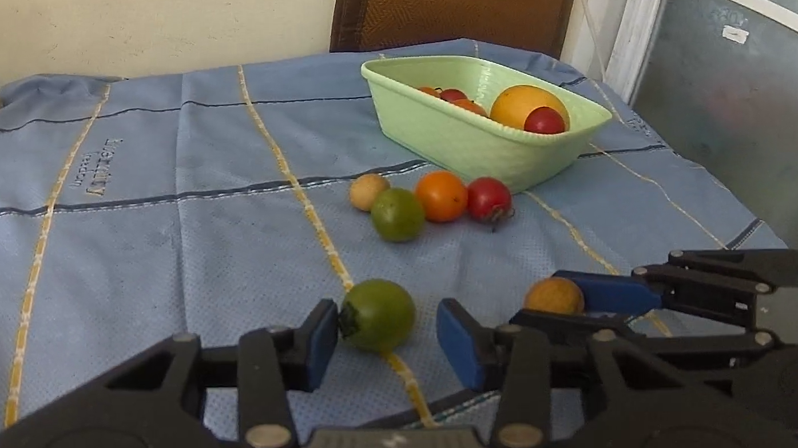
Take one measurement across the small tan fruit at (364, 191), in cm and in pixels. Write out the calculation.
Physical span ≈ 2.3 cm
Edges: (353, 206), (378, 174)
Span in the image = √((378 - 353)² + (206 - 174)²) = 41 px
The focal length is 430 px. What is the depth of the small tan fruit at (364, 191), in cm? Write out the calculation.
Distance from the camera = focal length × physical span / span in the image = 430 × 2.3 / 41 = 24.1 cm
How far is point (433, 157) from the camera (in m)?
0.308
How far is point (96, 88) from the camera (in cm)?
36.3
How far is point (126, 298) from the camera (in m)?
0.159
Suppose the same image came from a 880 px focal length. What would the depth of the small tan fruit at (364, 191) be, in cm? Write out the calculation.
Distance from the camera = focal length × physical span / span in the image = 880 × 2.3 / 41 = 49.4 cm
